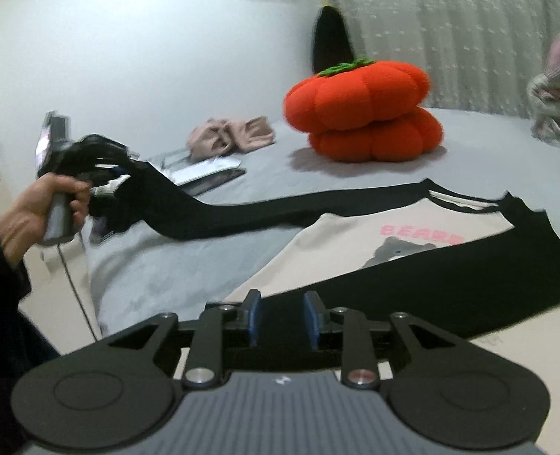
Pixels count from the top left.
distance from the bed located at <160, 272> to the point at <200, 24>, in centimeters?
206.1 centimeters
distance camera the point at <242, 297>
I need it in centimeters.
28.5 centimeters
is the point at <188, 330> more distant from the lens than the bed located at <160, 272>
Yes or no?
No
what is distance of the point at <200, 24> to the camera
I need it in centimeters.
159.5 centimeters
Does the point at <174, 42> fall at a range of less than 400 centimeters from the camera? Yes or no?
Yes
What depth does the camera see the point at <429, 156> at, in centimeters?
57.9 centimeters
